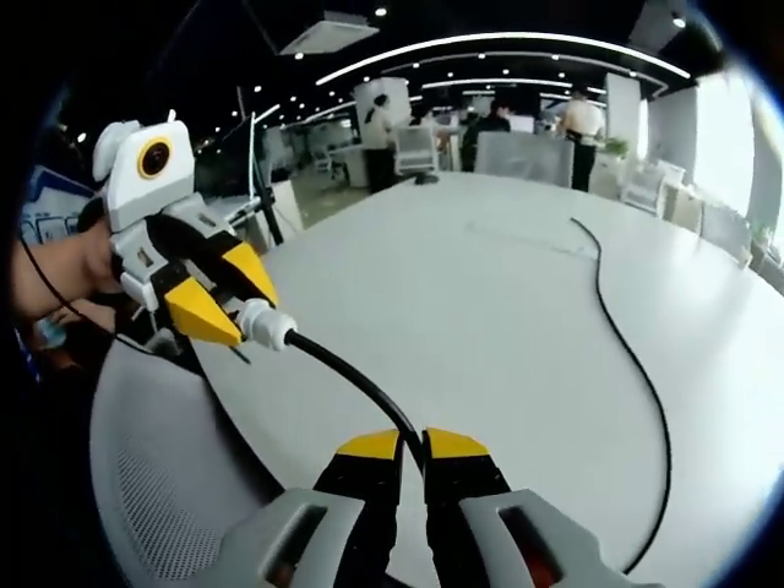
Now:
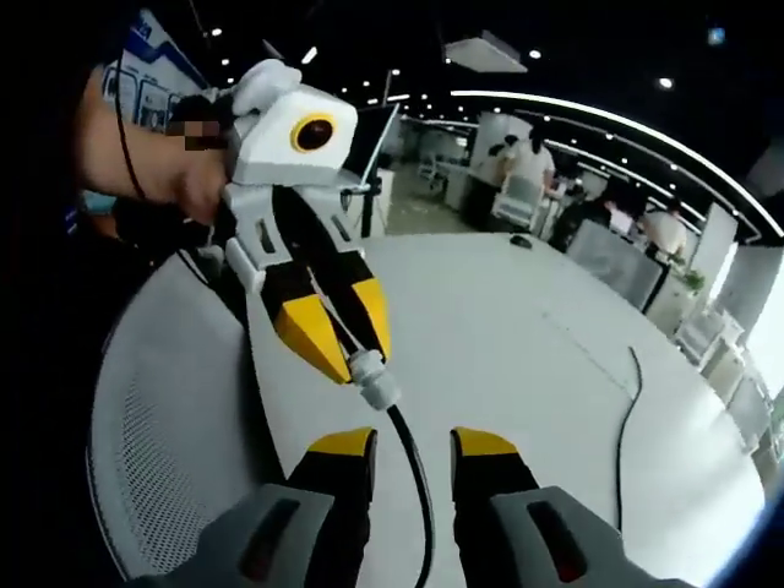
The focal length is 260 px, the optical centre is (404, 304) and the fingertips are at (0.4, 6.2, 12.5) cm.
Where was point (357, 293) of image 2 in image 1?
[228, 260]
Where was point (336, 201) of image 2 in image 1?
[199, 204]
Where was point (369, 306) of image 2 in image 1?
[242, 267]
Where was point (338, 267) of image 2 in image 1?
[210, 250]
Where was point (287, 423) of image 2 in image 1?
[275, 440]
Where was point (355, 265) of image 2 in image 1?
[223, 241]
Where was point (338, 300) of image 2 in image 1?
[214, 274]
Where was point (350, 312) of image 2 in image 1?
[226, 277]
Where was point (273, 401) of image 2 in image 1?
[254, 427]
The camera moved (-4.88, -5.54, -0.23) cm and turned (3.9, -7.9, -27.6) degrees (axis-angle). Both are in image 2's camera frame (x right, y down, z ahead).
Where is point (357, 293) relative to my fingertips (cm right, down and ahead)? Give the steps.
Same point in image 1: (228, 260)
Lens distortion: too large to triangulate
Depth by eye ≈ 14.2 cm
Right of the camera = (x − centre x) × depth / focal length = (357 − 404) × 14.2 / 260 = -2.6 cm
Down from the camera = (y − centre y) × depth / focal length = (293 − 304) × 14.2 / 260 = -0.6 cm
From the fingertips = (right, down, depth) − fingertips = (-2.6, -0.6, 14.2) − (0.4, 6.2, 12.5) = (-3.0, -6.8, 1.7) cm
Between the fingers? no
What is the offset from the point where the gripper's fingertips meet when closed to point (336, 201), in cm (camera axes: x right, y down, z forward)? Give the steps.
Same point in image 1: (199, 204)
Lens distortion: too large to triangulate
Depth by eye ≈ 16.2 cm
Right of the camera ≈ -4.6 cm
Down from the camera ≈ -7.0 cm
From the fingertips = (right, down, depth) − fingertips = (-4.6, -7.0, 16.2) − (0.4, 6.2, 12.5) = (-5.0, -13.2, 3.7) cm
Between the fingers? no
